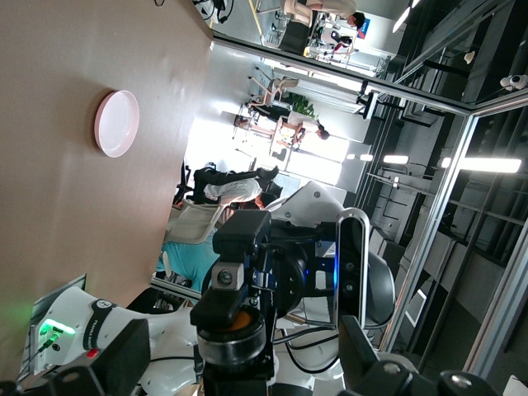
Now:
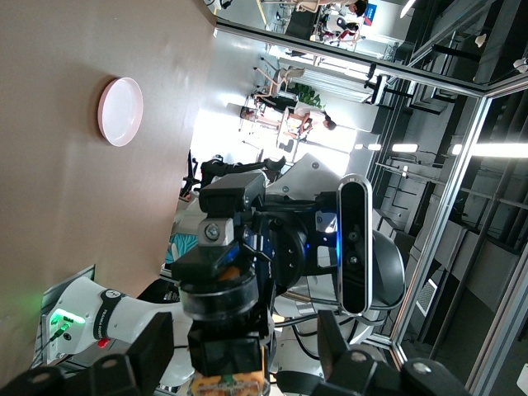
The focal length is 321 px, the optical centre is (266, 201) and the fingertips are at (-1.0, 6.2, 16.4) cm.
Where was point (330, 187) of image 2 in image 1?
[330, 216]
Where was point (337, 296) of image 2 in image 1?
[331, 318]
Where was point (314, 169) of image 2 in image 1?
[316, 198]
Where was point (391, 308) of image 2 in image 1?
[381, 326]
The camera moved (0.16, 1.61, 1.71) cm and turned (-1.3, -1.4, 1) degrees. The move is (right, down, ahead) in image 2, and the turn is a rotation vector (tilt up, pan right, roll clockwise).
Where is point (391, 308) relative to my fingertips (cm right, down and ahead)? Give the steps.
Match in image 1: (381, 326)
Lens distortion: small
With the camera's turn undone = (381, 326) rotated by (1.3, 1.4, -1) degrees = (391, 317)
Shift in y = 317 - 308 = 9 px, too small to triangulate
Depth by eye ≈ 34.6 cm
Right of the camera = (x - centre x) × depth / focal length = (391 - 266) × 34.6 / 321 = 13.5 cm
Down from the camera = (y - centre y) × depth / focal length = (308 - 201) × 34.6 / 321 = 11.5 cm
From the fingertips = (right, down, depth) - fingertips = (13.5, 11.5, 34.6) - (-1.0, 6.2, 16.4) = (14.5, 5.3, 18.2) cm
Between the fingers? no
